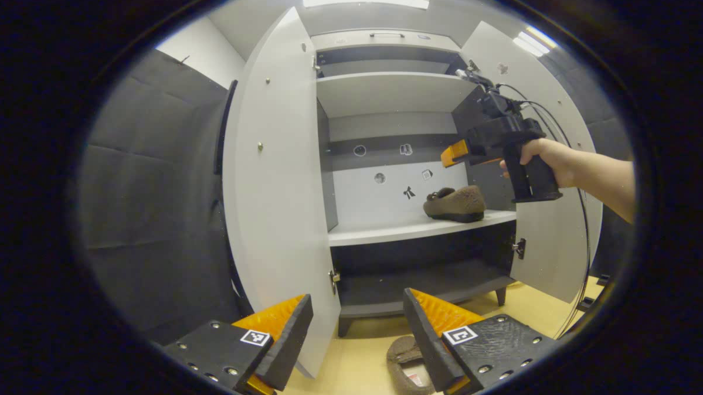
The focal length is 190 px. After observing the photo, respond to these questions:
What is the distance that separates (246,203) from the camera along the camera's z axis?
14.1 cm

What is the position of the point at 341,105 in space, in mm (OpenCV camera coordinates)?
(-35, -369, 586)

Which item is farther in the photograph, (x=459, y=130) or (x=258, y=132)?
(x=459, y=130)

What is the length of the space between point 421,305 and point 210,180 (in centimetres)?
111.7

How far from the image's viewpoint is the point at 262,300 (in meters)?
0.130

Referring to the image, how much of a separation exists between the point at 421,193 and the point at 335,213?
1.055ft

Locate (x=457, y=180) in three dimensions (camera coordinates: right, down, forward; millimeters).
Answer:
(411, -76, 643)

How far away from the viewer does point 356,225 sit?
0.589m

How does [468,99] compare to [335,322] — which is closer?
[335,322]

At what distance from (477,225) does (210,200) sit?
3.769 ft

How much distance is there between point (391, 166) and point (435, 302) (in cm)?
60.4

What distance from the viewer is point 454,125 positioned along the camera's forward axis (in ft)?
2.112

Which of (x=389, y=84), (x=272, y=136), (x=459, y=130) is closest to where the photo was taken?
(x=272, y=136)

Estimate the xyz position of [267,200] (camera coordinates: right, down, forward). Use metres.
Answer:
(-0.085, 0.003, 0.177)

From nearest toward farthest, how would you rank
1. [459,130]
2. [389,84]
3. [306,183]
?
1. [306,183]
2. [389,84]
3. [459,130]

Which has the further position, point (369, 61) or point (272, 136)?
point (369, 61)

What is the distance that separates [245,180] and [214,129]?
3.745ft

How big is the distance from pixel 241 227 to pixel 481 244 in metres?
0.705

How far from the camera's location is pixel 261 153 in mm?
171

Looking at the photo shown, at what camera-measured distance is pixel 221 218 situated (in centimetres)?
86.7

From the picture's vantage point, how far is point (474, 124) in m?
0.507

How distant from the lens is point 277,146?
0.209 meters

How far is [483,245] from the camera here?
52.3 centimetres
